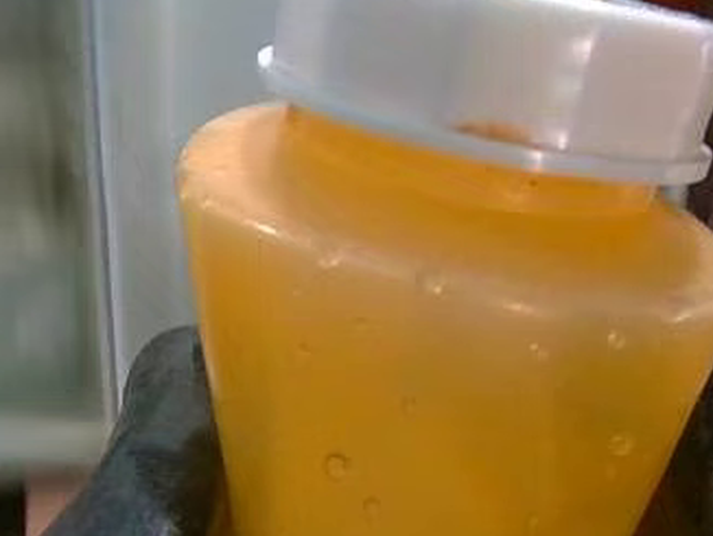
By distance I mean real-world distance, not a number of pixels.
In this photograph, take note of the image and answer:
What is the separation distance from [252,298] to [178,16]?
2.278 feet

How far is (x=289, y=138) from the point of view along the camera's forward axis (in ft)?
0.230

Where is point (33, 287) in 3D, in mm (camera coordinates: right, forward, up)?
(-357, 965, -23)

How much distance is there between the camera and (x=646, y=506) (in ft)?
0.244

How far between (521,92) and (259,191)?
20 mm

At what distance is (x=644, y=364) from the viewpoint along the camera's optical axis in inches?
2.44

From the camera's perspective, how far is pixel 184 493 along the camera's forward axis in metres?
0.065

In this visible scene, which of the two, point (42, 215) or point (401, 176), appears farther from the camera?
point (42, 215)

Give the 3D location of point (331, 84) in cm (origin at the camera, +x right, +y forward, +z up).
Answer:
(-0.2, 6.5, 1.3)

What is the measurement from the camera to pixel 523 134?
0.062 meters

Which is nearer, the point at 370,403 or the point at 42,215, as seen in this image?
the point at 370,403

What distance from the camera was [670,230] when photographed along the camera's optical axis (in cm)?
7.1

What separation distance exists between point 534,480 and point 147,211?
2.350 ft

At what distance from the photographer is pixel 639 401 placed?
64 mm

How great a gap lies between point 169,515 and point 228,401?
1.1 centimetres

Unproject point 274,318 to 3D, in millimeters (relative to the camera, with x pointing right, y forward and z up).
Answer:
(-6, 63, -4)

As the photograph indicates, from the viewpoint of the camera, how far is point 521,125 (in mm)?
62

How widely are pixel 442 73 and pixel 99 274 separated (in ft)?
2.905

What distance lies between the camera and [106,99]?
0.698 m

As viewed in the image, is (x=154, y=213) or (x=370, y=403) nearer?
(x=370, y=403)
